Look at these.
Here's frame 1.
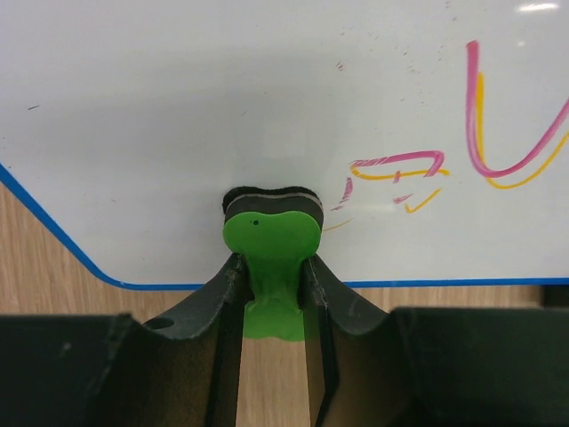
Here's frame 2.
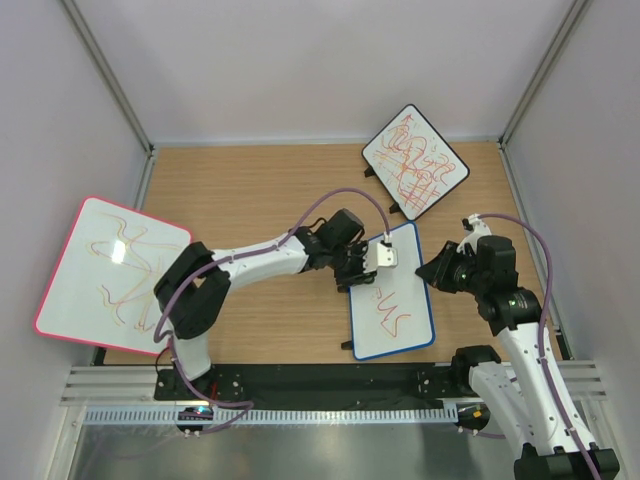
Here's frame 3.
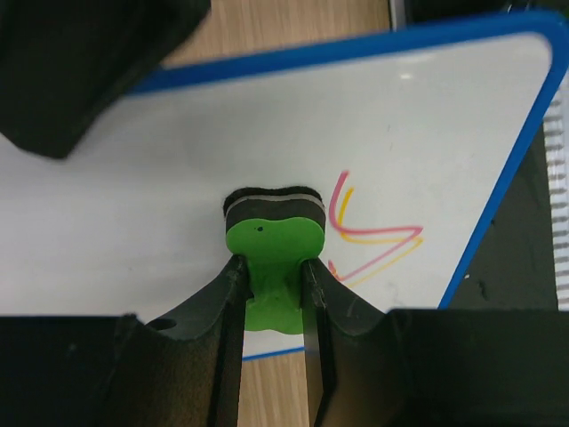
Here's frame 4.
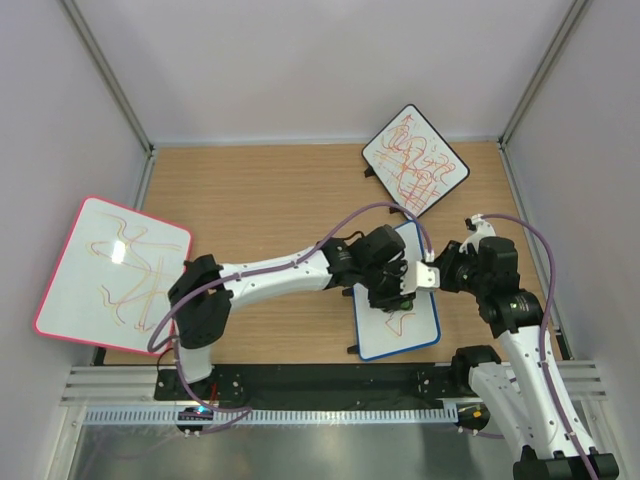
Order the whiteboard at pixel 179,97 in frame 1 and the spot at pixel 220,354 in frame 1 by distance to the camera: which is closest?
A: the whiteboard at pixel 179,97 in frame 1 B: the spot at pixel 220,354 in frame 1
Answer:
B
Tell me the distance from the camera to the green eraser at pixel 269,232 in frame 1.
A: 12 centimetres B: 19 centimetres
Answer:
A
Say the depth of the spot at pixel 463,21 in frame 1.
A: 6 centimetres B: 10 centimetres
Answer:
B
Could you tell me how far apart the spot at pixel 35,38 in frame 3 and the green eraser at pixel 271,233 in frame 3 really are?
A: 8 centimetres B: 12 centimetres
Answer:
A
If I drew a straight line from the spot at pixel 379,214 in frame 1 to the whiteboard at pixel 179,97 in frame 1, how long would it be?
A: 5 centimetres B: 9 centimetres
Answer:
B
